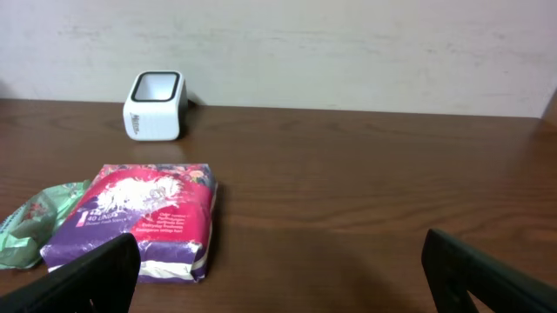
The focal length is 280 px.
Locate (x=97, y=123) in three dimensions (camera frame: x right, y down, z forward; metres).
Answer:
(-0.339, -0.059, 0.531)

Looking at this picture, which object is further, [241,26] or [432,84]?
[432,84]

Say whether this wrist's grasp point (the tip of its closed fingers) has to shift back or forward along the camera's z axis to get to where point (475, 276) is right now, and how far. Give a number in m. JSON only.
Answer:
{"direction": "back", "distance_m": 0.024}

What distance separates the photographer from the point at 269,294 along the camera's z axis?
251 millimetres

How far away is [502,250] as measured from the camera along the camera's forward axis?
0.298 meters

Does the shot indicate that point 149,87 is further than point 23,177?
Yes

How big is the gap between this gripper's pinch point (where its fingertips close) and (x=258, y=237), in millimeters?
219

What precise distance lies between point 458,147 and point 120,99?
0.672 metres

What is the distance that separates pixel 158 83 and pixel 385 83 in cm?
43.4

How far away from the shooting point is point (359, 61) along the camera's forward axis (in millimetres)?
550

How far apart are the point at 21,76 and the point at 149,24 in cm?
31.4

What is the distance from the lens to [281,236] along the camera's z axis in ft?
1.011

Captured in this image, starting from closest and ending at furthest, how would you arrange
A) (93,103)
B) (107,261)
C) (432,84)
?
(107,261)
(432,84)
(93,103)

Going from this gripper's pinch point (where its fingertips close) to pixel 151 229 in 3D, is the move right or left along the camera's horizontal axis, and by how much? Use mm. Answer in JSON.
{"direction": "left", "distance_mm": 104}

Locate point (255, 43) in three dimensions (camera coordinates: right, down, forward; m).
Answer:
(-0.039, -0.214, 0.538)

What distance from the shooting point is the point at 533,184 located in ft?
1.313

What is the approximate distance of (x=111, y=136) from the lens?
1.617ft

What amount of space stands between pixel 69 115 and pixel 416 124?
2.269 ft

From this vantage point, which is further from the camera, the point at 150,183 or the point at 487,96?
the point at 487,96

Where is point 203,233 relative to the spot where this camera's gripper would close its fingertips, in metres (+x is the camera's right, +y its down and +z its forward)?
(-0.064, 0.034, 0.153)

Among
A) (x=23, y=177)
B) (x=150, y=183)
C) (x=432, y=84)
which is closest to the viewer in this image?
(x=150, y=183)

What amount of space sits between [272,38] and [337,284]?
0.441 metres

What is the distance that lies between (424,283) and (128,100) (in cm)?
47.2

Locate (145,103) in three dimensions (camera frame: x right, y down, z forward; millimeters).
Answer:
(-209, -82, 451)

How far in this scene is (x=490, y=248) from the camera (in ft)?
0.984

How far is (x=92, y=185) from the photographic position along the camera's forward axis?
28.5 centimetres

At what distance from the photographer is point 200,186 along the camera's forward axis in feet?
0.958
